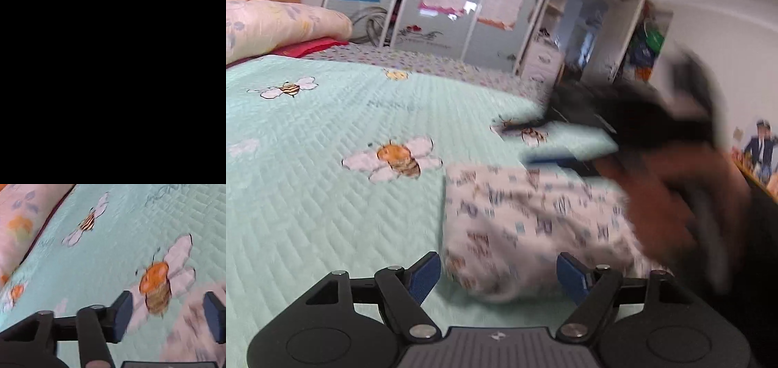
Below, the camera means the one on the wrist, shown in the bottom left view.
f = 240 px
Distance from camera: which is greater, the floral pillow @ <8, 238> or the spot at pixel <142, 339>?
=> The floral pillow @ <8, 238>.
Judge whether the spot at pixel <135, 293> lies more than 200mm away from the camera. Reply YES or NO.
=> YES.
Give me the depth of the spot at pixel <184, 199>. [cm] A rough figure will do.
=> 38cm.
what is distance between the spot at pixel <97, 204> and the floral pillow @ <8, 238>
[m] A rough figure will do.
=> 0.34m.
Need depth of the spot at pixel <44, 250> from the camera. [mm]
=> 806mm.
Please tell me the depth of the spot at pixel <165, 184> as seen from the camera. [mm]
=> 458mm.
